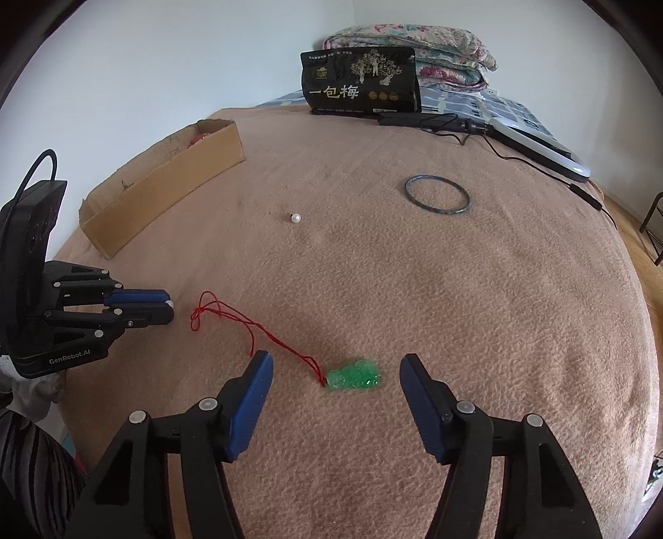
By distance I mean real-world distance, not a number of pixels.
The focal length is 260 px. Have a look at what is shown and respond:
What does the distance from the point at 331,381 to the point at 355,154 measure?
0.285m

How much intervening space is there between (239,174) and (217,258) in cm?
16.1

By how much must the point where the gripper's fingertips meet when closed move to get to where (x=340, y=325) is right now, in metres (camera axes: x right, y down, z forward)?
(0.003, -0.013, 0.028)

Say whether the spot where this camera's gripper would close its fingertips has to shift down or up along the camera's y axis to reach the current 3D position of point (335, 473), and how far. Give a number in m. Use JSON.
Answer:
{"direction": "down", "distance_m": 0.058}

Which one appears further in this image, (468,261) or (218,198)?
(218,198)

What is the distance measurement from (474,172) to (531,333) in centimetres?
22.6

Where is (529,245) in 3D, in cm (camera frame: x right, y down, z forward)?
(18.2, -4.0, 18.3)

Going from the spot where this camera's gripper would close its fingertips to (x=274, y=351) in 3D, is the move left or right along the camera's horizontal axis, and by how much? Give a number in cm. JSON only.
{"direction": "left", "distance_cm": 3.7}

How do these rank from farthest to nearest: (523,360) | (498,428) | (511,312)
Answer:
(511,312) > (523,360) > (498,428)

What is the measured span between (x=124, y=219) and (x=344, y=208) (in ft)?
0.880

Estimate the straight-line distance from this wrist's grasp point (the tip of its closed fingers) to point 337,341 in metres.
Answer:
0.022

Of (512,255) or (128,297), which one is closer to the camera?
(128,297)

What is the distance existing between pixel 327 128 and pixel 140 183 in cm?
31.6

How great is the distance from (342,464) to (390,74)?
0.529 metres

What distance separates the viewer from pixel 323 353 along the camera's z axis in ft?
0.481

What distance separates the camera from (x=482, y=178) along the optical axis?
258 millimetres

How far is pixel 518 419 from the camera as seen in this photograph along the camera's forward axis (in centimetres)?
10.5

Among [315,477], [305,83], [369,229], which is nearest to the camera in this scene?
[315,477]

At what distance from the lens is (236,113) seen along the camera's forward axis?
0.552m

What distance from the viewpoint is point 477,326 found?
0.478ft

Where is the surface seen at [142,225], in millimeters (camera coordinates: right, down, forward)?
(-248, -81, 256)

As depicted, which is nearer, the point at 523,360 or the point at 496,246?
the point at 523,360

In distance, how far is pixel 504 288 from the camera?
0.529 ft

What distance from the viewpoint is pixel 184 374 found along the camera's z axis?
0.143 meters

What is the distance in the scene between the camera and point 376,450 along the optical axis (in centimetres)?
11.1

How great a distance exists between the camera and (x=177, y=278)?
19.7cm

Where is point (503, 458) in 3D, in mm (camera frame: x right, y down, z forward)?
(94, 95, 94)
